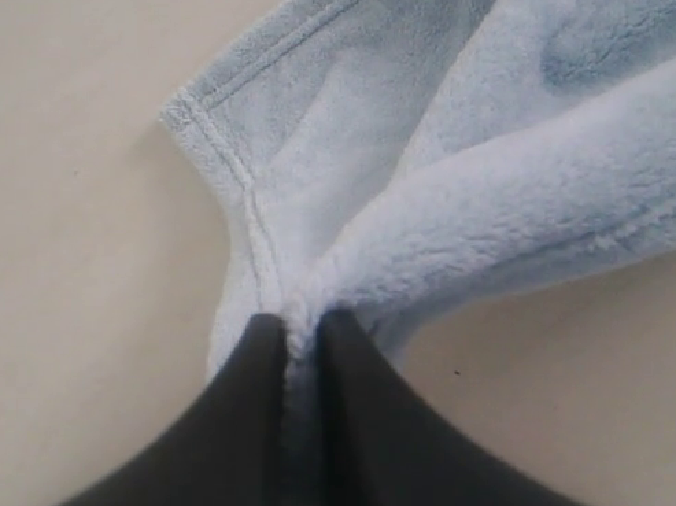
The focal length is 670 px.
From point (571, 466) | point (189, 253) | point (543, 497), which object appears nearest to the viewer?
point (543, 497)

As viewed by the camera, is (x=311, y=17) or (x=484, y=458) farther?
(x=311, y=17)

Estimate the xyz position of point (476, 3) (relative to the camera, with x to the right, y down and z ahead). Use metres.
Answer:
(0.061, -0.111, 0.300)

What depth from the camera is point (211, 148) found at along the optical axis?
330mm

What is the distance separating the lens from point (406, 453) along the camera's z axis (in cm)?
7.3

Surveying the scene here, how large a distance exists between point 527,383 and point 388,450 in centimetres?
24.0

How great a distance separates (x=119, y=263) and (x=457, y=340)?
176mm

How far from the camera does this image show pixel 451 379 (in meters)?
0.307

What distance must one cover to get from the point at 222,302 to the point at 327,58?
0.129 m

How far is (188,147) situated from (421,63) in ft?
0.400

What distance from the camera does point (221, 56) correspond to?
12.77 inches

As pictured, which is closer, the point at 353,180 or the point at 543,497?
the point at 543,497

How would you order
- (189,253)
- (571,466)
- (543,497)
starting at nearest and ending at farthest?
(543,497), (571,466), (189,253)

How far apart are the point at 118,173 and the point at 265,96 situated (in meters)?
0.096

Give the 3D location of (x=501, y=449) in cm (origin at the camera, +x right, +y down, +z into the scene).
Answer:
(6.9, 8.3, 30.0)

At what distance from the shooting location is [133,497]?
2.41 inches

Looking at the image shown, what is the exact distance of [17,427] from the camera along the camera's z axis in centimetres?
35.9

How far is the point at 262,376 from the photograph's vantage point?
0.091 m

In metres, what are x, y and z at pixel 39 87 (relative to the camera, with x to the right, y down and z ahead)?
(-0.172, -0.095, 0.376)

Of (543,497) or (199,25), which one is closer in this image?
(543,497)

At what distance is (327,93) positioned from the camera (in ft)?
1.035

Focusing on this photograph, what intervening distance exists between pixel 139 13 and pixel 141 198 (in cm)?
10.6

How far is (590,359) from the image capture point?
0.294 metres
